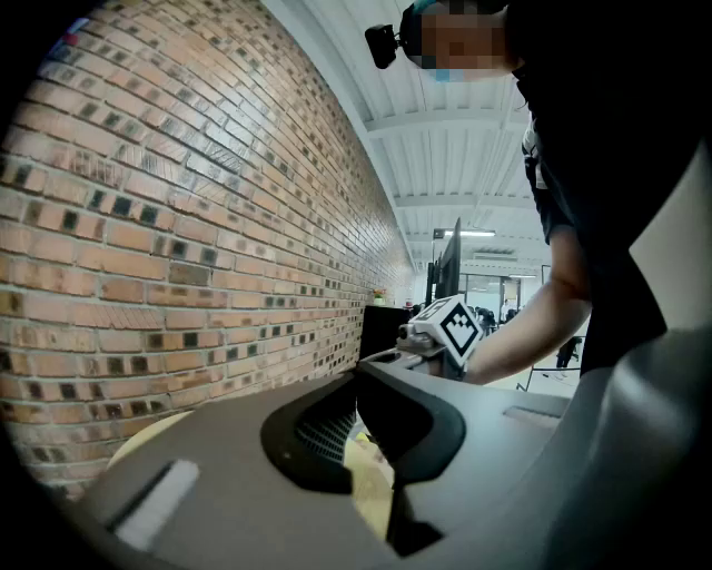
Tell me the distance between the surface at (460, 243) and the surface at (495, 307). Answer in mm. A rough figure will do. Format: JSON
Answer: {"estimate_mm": 4154}
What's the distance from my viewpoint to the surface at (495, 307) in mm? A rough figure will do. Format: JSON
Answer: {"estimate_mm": 3694}
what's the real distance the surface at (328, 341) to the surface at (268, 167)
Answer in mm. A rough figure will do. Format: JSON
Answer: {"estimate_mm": 995}
